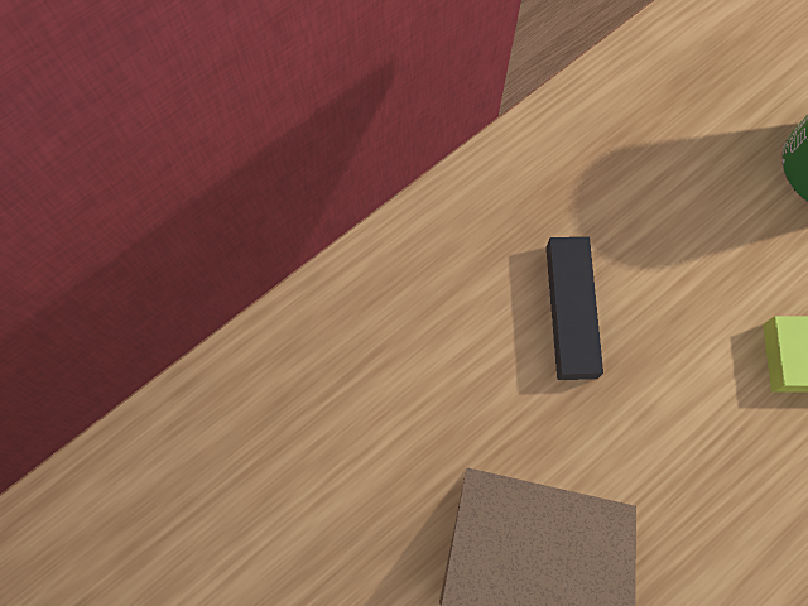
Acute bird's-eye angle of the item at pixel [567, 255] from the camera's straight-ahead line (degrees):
1 degree
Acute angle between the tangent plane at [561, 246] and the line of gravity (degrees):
90 degrees
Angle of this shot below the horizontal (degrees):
73 degrees
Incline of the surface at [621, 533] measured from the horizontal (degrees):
27 degrees
